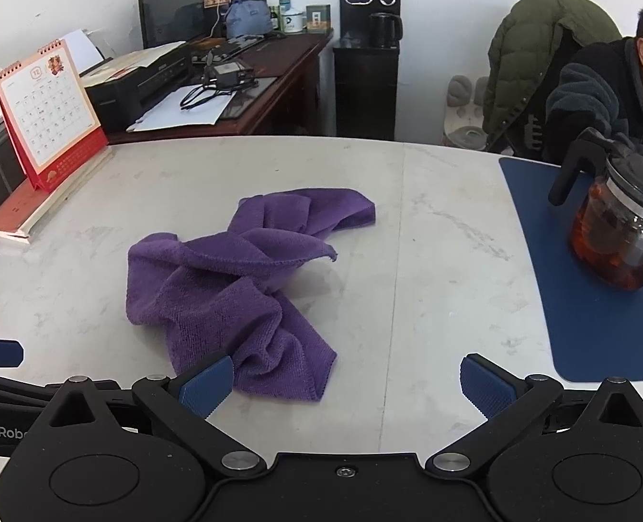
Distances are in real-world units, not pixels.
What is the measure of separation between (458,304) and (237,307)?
20.2 centimetres

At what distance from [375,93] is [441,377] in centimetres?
160.2

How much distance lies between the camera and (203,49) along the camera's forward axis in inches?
48.44

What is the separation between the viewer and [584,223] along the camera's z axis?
327mm

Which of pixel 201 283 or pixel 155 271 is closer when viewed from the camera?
pixel 201 283

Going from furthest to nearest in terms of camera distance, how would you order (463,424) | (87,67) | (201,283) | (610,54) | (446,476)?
1. (87,67)
2. (610,54)
3. (201,283)
4. (463,424)
5. (446,476)

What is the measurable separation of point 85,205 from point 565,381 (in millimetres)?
690

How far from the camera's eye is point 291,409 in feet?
0.859

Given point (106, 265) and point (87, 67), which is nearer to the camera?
point (106, 265)

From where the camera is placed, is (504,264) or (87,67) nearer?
(504,264)

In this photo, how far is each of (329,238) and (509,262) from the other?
0.204 metres

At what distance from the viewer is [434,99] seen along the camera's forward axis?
69.37 inches

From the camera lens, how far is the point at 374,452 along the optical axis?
0.764 feet

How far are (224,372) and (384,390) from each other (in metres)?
0.186

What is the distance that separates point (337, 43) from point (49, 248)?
1.631m

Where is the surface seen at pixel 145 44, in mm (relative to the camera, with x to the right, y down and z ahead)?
(-688, -830, 1064)

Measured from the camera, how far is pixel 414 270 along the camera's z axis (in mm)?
356

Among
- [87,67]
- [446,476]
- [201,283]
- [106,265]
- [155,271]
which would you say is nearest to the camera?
[446,476]

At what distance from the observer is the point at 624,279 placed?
0.963ft

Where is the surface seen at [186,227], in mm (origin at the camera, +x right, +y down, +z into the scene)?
(-170, -42, 429)

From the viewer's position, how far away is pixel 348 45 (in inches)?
58.51

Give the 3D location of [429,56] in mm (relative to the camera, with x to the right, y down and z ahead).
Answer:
(550, -1090, 1602)

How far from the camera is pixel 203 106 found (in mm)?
775
